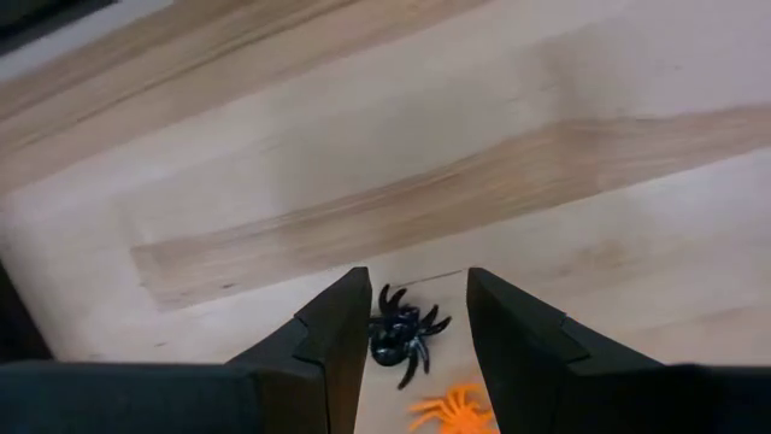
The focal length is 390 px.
How far and in which direction is the black spider from the gripper's fingertips? Give it as x, y, z in centimeters using camera axes x right, y down, z forward.
(-0.6, 1.6, 1.0)
Output the position of the orange trinket minus the position of the fingertips, along camera axes x right, y down, z forward, in centimeters.
(1.2, 4.2, 1.5)
